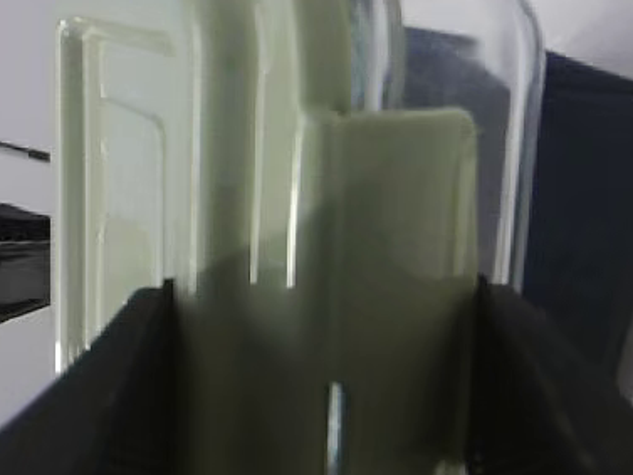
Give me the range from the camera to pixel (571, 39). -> About 17.2 in
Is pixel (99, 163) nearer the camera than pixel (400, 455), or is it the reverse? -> Pixel (400, 455)
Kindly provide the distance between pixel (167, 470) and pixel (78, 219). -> About 2.7 in
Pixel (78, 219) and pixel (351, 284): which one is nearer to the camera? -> Pixel (351, 284)
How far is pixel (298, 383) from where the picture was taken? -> About 3.9 in
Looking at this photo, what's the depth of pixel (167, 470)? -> About 4.2 in
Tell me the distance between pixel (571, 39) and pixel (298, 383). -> About 15.2 in
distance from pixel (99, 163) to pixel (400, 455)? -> About 3.0 in
